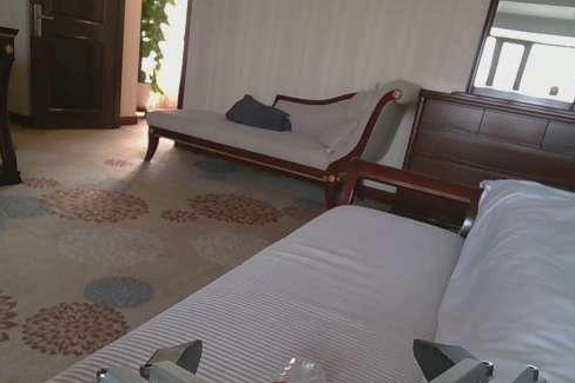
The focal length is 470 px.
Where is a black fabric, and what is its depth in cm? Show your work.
Pixel: (249, 112)
Endpoints: (232, 106), (289, 120)
Apparent size = sqrt((289 - 232)^2 + (120 - 106)^2) = 59 px
Real size ≈ 45.0 cm
Depth = focal length * real size / apparent size = 470 * 45.0 / 59 = 358.5 cm
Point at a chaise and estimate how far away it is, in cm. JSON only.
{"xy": [345, 127], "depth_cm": 303.0}
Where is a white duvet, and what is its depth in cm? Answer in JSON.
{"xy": [553, 290], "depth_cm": 65.3}
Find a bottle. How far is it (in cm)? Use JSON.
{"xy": [301, 372], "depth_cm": 56.4}
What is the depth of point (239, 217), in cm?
267.0
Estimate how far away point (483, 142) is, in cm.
282.5
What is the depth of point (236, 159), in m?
3.343
